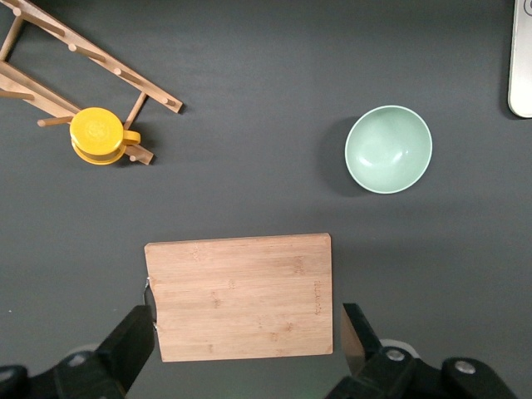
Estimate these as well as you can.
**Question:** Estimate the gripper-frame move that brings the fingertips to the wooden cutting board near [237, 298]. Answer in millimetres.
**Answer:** left: 47 / down: 150 / forward: 413

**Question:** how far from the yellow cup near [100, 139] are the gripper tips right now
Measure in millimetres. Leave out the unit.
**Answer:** 384

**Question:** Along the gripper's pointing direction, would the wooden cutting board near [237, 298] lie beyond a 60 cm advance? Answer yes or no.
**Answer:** No.

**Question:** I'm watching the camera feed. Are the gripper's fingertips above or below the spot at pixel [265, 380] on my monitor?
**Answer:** Above.

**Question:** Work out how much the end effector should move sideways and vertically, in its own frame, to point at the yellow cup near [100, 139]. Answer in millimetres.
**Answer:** left: 221 / up: 125

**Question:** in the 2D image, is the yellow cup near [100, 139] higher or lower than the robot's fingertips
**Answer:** Higher.

